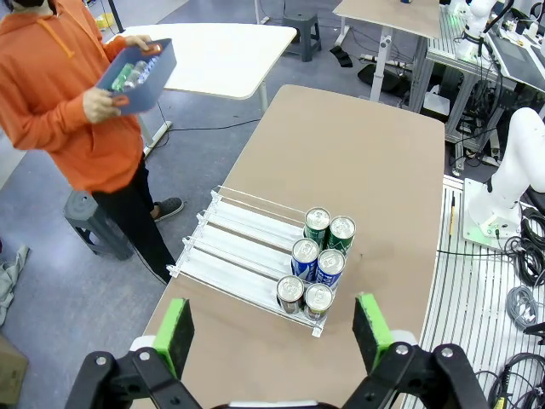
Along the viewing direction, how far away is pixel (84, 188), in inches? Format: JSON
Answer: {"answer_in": 34.6}
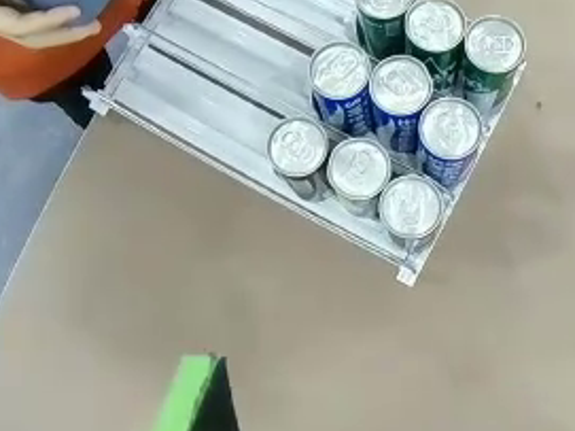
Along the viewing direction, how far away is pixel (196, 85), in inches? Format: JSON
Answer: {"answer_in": 30.5}
